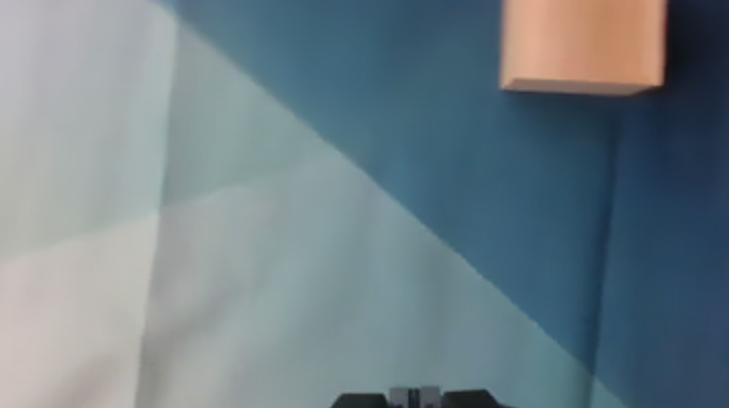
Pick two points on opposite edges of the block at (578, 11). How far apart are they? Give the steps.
True span: about 6.7 cm
Edges: (502, 9), (664, 15)
Apparent span = sqrt((664 - 502)^2 + (15 - 9)^2) = 162 px
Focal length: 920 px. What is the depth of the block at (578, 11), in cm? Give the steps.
Distance from the camera = focal length * true span / apparent span = 920 * 6.7 / 162 = 38.0 cm
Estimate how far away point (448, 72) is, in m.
0.431
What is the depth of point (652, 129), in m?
0.431
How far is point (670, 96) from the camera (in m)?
0.431
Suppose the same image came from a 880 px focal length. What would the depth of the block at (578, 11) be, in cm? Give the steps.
Distance from the camera = focal length * true span / apparent span = 880 * 6.7 / 162 = 36.4 cm
